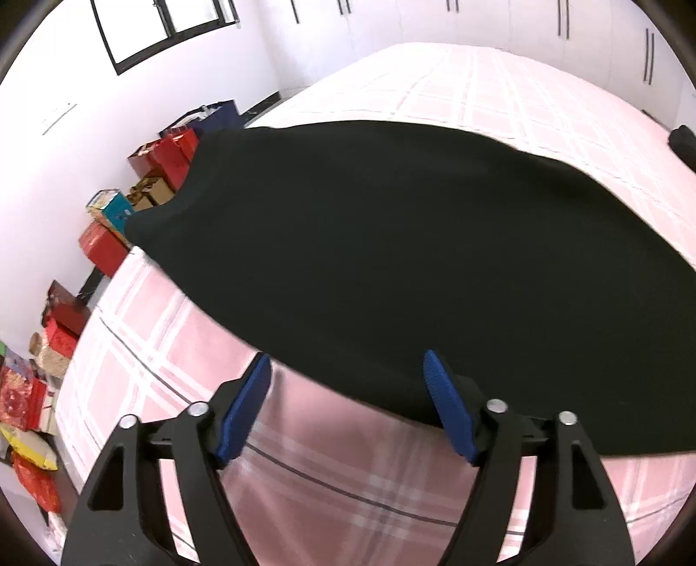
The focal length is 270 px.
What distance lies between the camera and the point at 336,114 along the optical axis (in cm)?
29.8

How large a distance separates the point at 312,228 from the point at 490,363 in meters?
0.13

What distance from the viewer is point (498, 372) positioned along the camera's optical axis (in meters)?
0.11

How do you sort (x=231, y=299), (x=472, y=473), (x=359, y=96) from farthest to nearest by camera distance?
(x=359, y=96), (x=231, y=299), (x=472, y=473)

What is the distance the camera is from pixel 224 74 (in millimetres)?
1427

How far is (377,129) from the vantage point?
21.3 cm

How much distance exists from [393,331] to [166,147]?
139.6 centimetres

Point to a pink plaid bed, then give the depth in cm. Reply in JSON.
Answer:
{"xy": [196, 348], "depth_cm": 14.1}

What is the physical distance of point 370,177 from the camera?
189 mm

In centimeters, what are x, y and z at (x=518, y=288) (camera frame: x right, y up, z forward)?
(9.9, -0.2, 13.2)

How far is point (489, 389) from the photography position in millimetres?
110

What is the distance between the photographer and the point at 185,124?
43.36 inches

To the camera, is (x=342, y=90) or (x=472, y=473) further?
(x=342, y=90)

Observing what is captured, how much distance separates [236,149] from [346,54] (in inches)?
81.37

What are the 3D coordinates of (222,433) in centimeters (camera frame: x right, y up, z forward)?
(-3.7, -4.3, 6.4)

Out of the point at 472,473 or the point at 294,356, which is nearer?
the point at 472,473

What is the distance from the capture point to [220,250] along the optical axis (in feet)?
0.58

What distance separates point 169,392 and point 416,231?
7.15 inches
